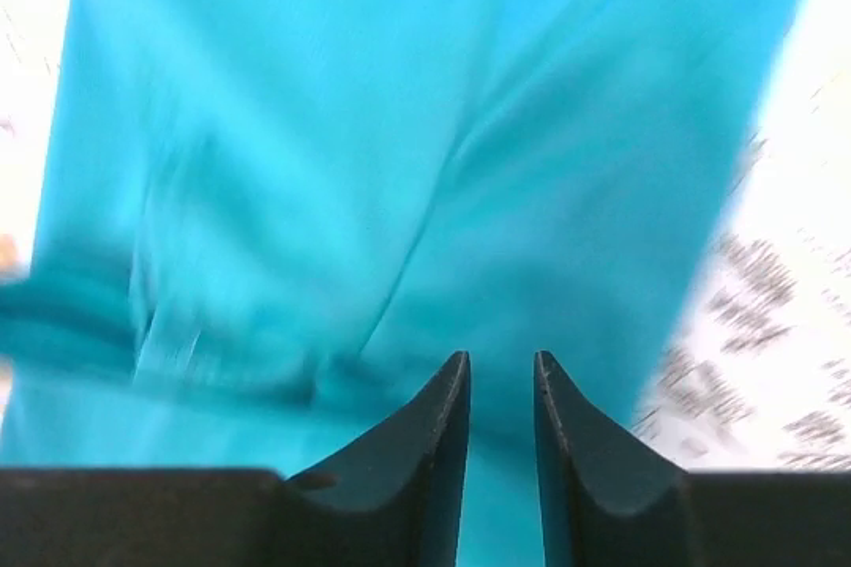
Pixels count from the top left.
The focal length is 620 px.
1. Along the gripper's axis, how far is the teal cloth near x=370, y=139 ahead of the jaws?
A: 0.9 inches
B: 1.7 inches
C: 3.3 inches
C
2. Check whether the teal cloth lies right of the TCP.
A: Yes
B: No
B
